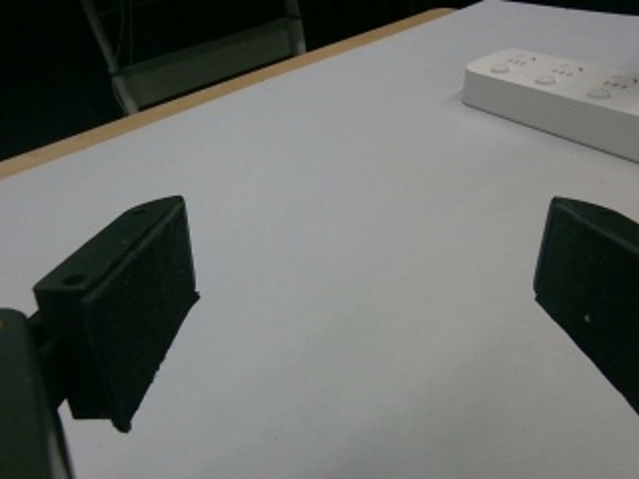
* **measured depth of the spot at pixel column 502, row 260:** 23.5cm
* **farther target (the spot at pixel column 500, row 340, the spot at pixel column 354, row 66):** The spot at pixel column 354, row 66
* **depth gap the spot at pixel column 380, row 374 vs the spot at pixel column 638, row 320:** 11.4cm
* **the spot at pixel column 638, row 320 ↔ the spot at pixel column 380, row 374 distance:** 12.7cm
